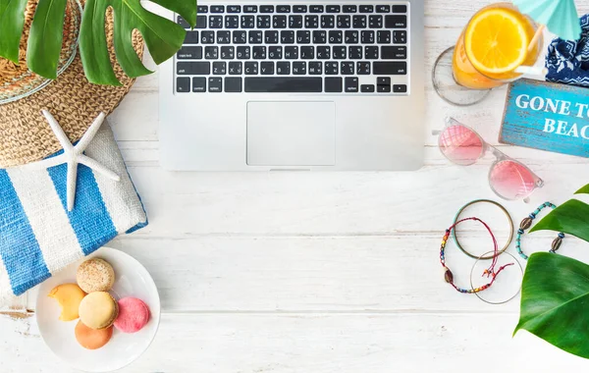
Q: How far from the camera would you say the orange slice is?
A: Around 95.3 cm.
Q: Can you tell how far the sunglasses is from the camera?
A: Around 100.9 cm.
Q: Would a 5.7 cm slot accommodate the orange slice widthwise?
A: No.
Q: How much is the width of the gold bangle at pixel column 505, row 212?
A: Around 7.2 cm.
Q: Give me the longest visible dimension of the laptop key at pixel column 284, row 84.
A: Around 8.9 cm.
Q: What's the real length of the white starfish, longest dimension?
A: Around 11.5 cm.
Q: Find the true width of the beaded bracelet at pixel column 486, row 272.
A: Around 7.2 cm.
